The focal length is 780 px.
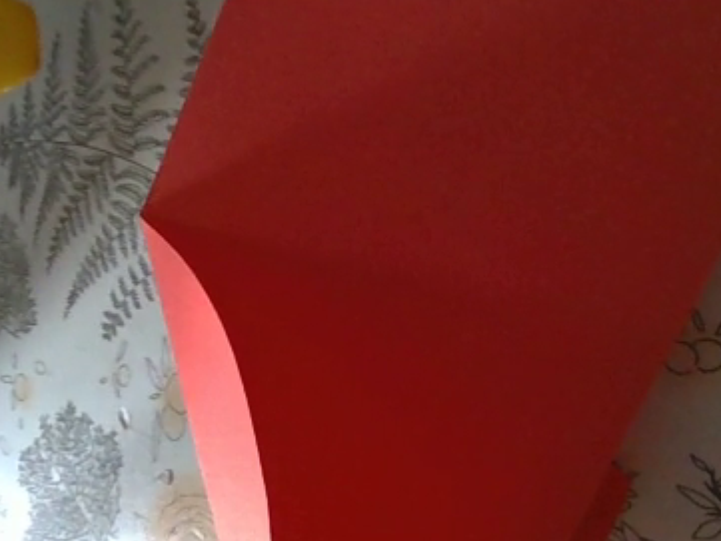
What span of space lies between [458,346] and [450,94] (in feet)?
0.134

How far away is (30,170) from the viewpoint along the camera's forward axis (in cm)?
24.9

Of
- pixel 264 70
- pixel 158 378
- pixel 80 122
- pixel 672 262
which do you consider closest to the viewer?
pixel 672 262

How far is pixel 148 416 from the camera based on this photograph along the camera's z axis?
0.201 meters

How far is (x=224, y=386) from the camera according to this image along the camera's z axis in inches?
5.34

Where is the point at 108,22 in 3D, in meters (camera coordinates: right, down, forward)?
(-0.074, -0.073, 0.228)

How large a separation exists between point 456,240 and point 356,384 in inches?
1.11

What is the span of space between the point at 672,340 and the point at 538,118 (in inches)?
1.53

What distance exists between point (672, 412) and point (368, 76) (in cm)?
7.3

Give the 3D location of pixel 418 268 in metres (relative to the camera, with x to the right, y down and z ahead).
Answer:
(0.009, 0.000, 0.129)

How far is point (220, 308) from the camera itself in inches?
5.32

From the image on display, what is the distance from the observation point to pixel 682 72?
12.0 centimetres

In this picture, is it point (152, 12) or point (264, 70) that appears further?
point (152, 12)

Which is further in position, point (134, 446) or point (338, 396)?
point (134, 446)

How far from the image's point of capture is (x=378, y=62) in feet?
0.447

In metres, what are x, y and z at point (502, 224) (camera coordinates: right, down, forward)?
(0.022, -0.007, 0.126)

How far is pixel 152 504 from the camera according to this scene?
19.6 centimetres

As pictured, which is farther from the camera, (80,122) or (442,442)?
(80,122)

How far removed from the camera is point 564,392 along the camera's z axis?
0.122m

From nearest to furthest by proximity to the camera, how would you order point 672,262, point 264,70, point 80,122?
point 672,262
point 264,70
point 80,122

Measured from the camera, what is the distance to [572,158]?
0.407ft

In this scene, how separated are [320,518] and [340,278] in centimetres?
4.0

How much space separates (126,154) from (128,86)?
0.019m
